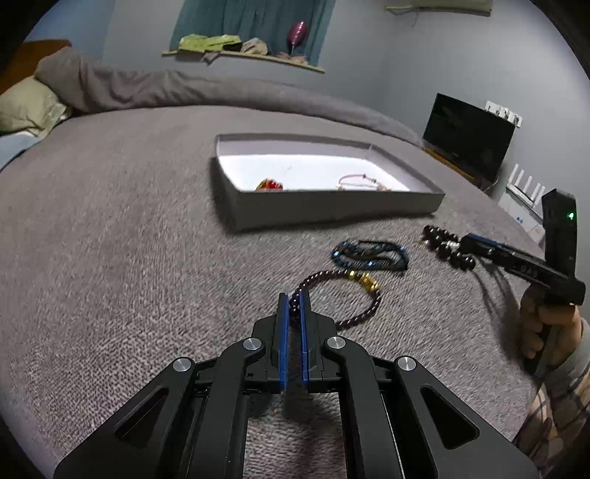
how far away is point (x=469, y=188) from the camera in this shot
(Unit: inches) 22.4 in
Q: distance between point (x=385, y=99) and point (x=167, y=149), in inches? 98.5 in
In the actual world, the grey box @ (x=332, y=206) is how far from point (x=429, y=123), in inches? 71.7 in
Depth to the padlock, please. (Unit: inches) I don't see any padlock in this image.
The dark monitor @ (x=468, y=136) and point (x=218, y=182): distance, in inches? 66.5 in
